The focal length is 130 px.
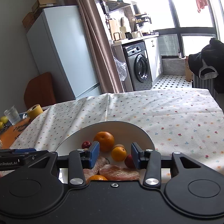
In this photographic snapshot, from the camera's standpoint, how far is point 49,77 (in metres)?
1.069

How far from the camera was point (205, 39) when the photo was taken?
168.4cm

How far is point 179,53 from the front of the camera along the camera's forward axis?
7.053ft

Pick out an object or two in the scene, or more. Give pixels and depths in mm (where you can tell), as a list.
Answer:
- flowered tablecloth (180,117): 289 mm
- large orange (104,140): 247 mm
- small orange (119,153): 222 mm
- white bowl (138,130): 243 mm
- red fruit (129,161)

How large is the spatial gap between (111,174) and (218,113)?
29.7 centimetres

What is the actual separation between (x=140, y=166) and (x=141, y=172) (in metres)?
0.109

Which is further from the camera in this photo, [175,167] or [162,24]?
[162,24]

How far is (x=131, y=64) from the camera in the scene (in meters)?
1.616

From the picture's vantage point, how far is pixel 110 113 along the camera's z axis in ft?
1.312

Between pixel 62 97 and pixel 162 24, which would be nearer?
pixel 62 97

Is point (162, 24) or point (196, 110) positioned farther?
point (162, 24)

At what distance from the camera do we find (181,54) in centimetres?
218.6

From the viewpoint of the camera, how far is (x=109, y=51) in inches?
47.67

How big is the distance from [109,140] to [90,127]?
7.2cm

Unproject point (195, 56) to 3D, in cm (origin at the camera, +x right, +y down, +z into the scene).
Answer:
(70.5, -47.5, 85.4)

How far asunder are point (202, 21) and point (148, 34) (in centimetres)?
117.9

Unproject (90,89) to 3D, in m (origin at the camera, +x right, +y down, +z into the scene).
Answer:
(-0.210, -0.217, 1.206)

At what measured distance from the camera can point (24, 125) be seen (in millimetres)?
548
